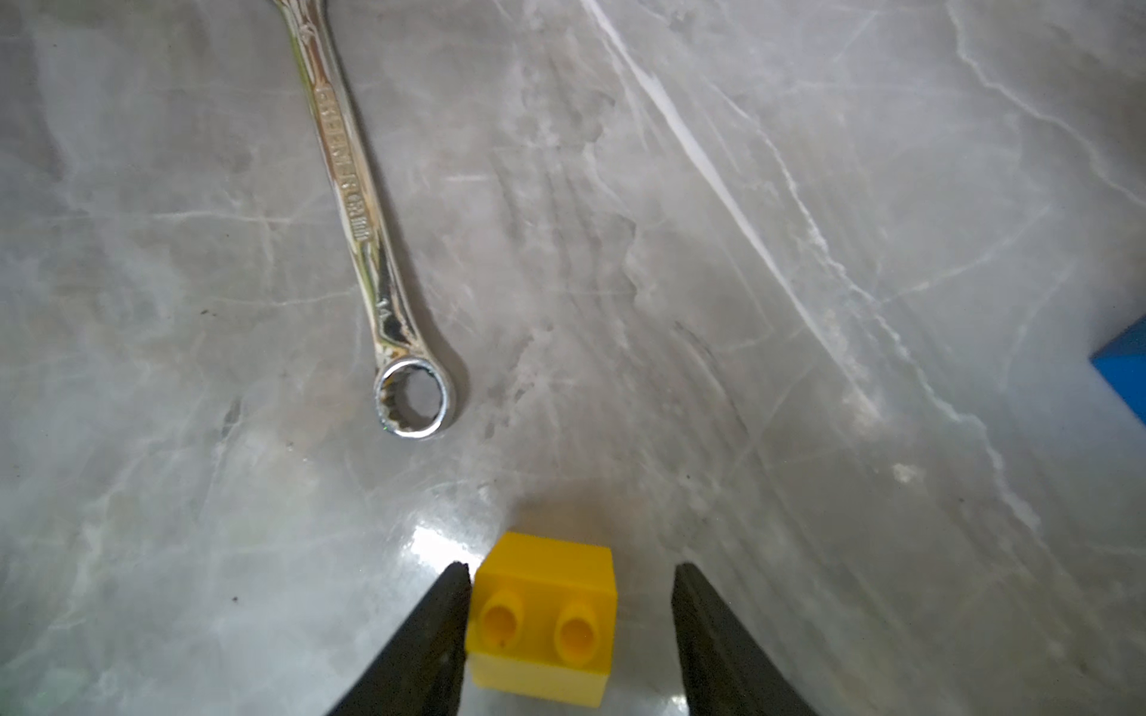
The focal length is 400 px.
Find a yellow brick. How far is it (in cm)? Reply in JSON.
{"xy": [543, 605], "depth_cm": 8.6}
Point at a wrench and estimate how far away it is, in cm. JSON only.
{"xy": [403, 356], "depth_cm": 11.5}
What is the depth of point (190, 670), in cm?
11.6
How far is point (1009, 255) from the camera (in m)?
0.120
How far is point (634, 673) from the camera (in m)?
0.111
